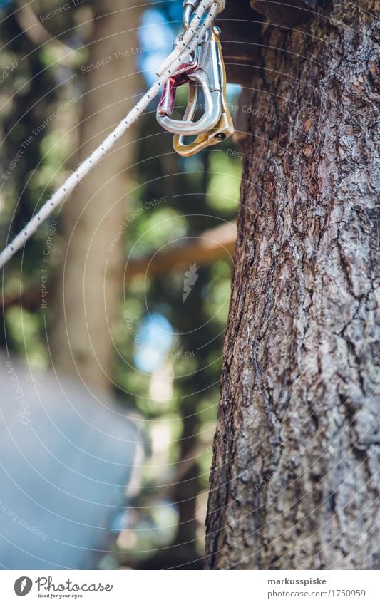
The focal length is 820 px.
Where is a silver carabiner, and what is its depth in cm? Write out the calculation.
Pixel: (208, 88)
Opposite edges: (185, 135), (215, 32)
Size in pixels = sqrt((215 - 185)**2 + (135 - 32)**2) = 107 px
Actual size ~ 9.4 cm
Depth = focal length * actual size / size in pixels = 820 * 9.4 / 107 = 72.0 cm
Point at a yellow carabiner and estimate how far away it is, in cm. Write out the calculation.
Pixel: (220, 125)
Opposite edges: (197, 152), (219, 30)
Size in pixels = sqrt((219 - 197)**2 + (152 - 30)**2) = 124 px
Actual size ~ 11.1 cm
Depth = focal length * actual size / size in pixels = 820 * 11.1 / 124 = 73.4 cm
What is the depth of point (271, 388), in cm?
64.1
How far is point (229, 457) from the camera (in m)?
0.642
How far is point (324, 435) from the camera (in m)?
0.605
